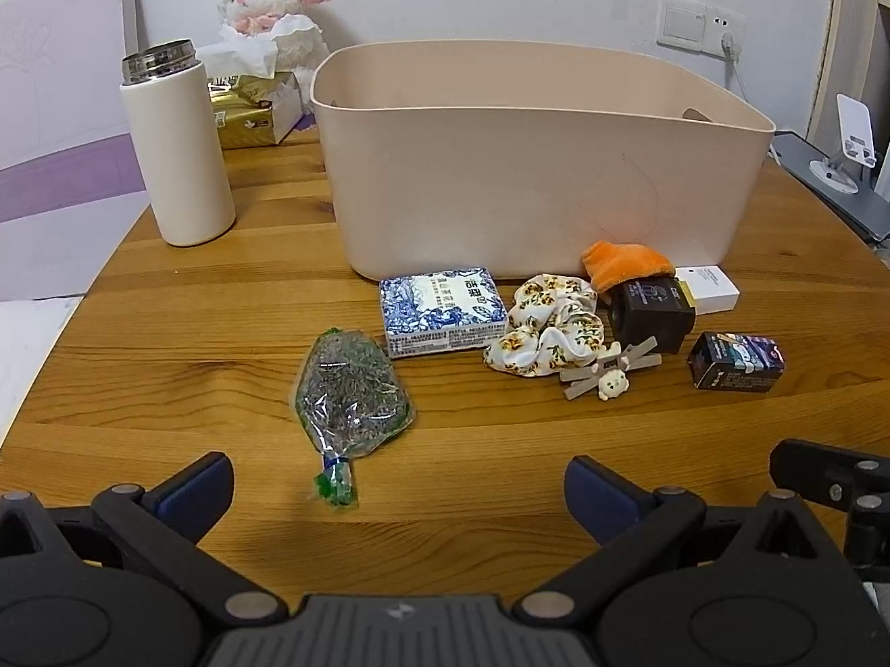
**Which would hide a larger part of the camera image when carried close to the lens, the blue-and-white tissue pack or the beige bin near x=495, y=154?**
the beige bin

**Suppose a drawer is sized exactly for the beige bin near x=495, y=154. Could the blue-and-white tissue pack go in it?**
yes

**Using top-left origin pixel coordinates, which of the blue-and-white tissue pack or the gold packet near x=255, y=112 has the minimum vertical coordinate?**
the gold packet

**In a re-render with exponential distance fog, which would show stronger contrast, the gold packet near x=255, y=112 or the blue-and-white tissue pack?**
the blue-and-white tissue pack

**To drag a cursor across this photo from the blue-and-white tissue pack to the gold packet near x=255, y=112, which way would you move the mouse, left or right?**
left

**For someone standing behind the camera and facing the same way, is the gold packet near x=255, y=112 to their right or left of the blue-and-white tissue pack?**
left

